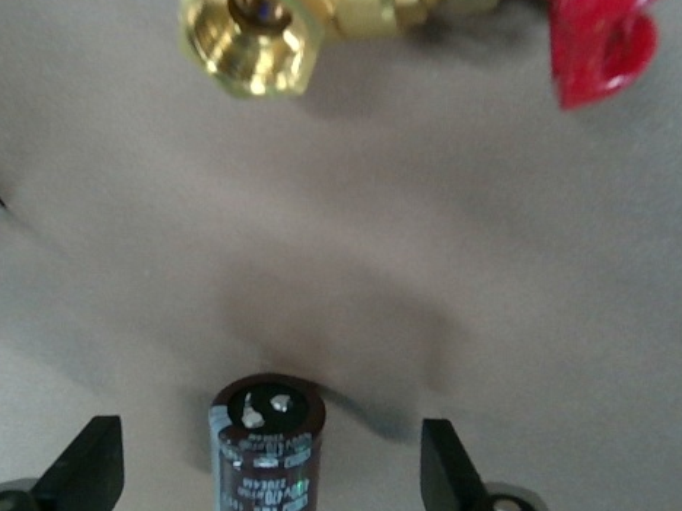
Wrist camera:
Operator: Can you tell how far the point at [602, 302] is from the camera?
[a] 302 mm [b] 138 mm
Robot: [b] 138 mm
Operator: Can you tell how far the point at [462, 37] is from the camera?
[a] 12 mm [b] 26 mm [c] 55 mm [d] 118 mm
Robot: [d] 118 mm
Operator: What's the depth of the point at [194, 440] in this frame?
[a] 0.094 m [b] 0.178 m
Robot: [b] 0.178 m
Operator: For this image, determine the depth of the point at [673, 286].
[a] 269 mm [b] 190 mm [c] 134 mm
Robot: [c] 134 mm
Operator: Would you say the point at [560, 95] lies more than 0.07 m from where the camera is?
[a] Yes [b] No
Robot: [a] Yes
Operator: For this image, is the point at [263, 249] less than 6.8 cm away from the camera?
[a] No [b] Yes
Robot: [a] No
